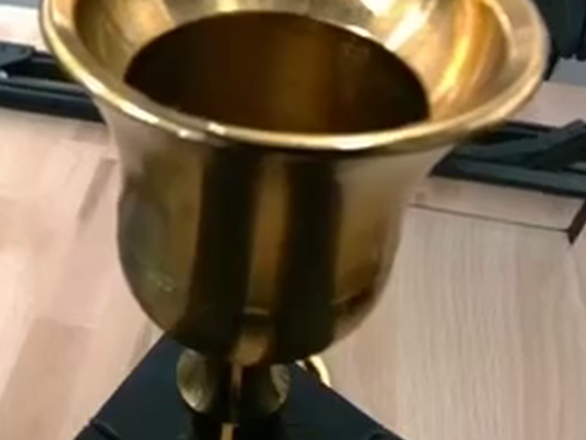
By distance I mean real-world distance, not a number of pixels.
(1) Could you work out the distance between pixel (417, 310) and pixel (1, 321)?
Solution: Pixel (417, 310) and pixel (1, 321) sit about 28.4cm from each other.
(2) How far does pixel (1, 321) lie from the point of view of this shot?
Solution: Pixel (1, 321) appears at a camera distance of 48.2cm.
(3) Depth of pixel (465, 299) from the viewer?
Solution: Pixel (465, 299) sits 37.0cm from the camera.
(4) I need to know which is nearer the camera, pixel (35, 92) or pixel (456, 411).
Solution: Between pixel (35, 92) and pixel (456, 411), the one that comes first in depth is pixel (456, 411).
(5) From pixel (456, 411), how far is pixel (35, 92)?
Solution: Measured in 3D, the distance from pixel (456, 411) to pixel (35, 92) is 48.4cm.
